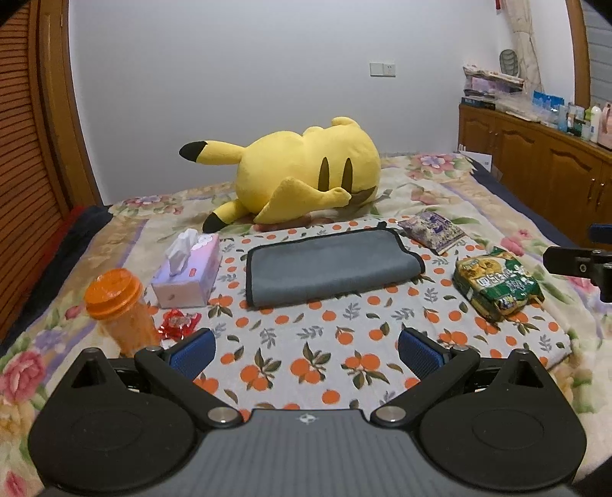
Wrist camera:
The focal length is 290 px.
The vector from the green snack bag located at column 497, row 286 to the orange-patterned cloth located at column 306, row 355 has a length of 31.0 cm.
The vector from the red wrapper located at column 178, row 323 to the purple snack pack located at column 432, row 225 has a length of 52.2 cm.
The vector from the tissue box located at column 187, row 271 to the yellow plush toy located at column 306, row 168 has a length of 39.3 cm.
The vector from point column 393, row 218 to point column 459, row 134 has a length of 160.0 cm.
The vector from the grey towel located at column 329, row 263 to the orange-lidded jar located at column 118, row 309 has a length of 34.8 cm.
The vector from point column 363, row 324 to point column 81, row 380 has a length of 36.9 cm.
